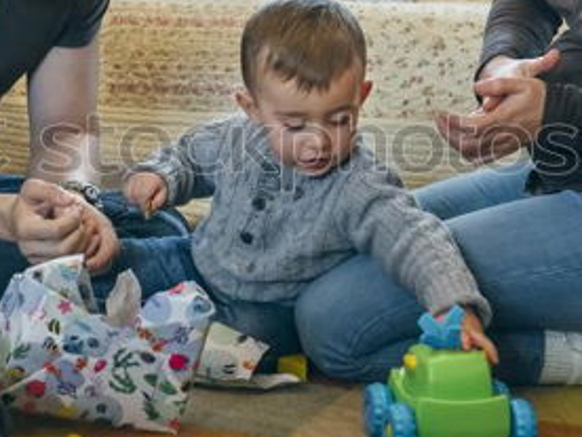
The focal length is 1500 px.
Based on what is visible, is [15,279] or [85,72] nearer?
[15,279]

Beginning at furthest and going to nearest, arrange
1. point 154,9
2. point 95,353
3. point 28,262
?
1. point 154,9
2. point 28,262
3. point 95,353

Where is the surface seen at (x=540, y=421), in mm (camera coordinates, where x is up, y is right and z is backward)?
(-220, 273, -1651)

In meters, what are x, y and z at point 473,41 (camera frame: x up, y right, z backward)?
(0.28, 0.28, -2.33)

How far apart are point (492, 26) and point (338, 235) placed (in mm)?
380

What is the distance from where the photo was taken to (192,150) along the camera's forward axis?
1.87 meters

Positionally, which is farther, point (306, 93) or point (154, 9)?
point (154, 9)

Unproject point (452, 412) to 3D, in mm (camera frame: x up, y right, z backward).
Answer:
(-192, 160, -1496)

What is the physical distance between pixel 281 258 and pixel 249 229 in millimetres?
52

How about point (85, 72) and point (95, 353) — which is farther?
point (85, 72)

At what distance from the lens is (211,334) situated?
1775 millimetres

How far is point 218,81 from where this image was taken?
2457 millimetres

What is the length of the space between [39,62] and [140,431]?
1.77 ft

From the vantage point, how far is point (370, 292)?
173 centimetres

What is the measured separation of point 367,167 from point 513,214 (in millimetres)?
179

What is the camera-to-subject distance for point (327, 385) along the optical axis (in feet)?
5.85

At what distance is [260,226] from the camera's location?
1.79 metres

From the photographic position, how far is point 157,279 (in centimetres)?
184

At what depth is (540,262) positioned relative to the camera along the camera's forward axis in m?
1.71

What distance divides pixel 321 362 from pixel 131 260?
0.26 m

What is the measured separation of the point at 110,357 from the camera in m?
1.54

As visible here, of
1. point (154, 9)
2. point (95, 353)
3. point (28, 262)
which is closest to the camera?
point (95, 353)

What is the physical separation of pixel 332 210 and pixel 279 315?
0.17m
